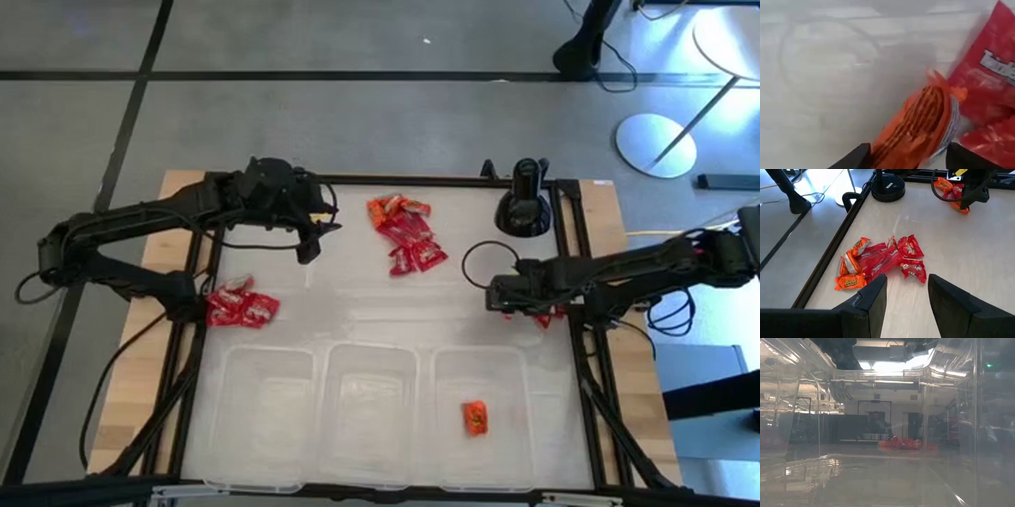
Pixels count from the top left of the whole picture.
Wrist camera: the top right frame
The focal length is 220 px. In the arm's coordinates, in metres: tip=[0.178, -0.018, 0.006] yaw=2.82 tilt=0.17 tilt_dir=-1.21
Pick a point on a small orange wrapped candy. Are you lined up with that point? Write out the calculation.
Small orange wrapped candy: pixel (912, 135)
Spot straight below the gripper: (912, 152)
Offset right in the image: about 0.000 m
Offset up in the image: about 0.012 m
Image right, in the arm's axes = (cos(yaw), sin(yaw)) = (cos(2.82), sin(2.82)) = (-0.949, 0.316)
Image up, in the arm's axes = (-sin(yaw), cos(yaw)) = (-0.316, -0.949)
Move = offset right * image right + offset up * image up = 0.000 * (-0.949, 0.316) + 0.012 * (-0.316, -0.949) = (-0.004, -0.011) m
Target = tip + move = (0.178, -0.018) + (-0.004, -0.011) = (0.174, -0.029) m
Distance to move = sqrt((-0.004)^2 + (-0.011)^2) = 0.012 m
Lined up (within 0.02 m)? 0.012 < 0.02, so yes
